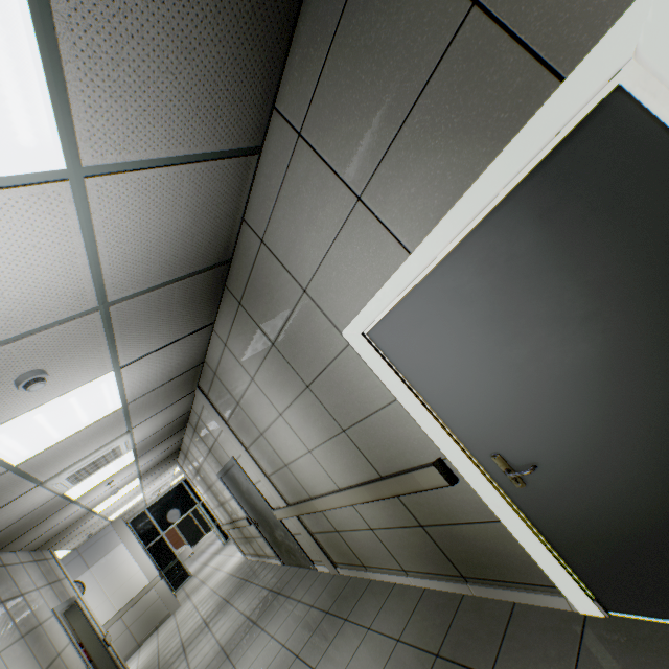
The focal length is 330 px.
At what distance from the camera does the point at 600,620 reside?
6.15 feet

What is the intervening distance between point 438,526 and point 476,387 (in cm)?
145

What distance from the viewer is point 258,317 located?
2.94 metres

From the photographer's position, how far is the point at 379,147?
5.04 feet

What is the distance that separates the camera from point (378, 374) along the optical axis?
2201 millimetres

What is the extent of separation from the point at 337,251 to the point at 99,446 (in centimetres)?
416

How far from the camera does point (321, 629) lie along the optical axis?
375 centimetres

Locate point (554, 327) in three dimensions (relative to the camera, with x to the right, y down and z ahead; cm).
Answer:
(91, -3, 138)

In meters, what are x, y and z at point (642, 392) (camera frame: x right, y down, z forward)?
(1.17, 0.22, 1.28)

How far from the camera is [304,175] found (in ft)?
6.21

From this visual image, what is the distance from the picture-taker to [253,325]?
307cm

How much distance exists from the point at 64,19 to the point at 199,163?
2.51ft

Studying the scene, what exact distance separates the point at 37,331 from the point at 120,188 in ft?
3.49

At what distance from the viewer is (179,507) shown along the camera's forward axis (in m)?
14.1

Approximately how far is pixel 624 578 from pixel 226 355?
356cm

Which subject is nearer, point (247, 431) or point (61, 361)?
point (61, 361)

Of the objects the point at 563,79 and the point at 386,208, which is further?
the point at 386,208

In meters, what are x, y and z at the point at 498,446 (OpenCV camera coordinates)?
(0.90, 0.62, 1.84)

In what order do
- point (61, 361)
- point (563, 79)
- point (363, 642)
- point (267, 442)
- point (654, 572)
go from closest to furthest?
point (563, 79)
point (654, 572)
point (61, 361)
point (363, 642)
point (267, 442)

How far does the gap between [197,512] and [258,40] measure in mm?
29830

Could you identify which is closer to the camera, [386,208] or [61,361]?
[386,208]

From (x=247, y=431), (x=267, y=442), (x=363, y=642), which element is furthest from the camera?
(x=247, y=431)

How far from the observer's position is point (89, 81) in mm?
1165
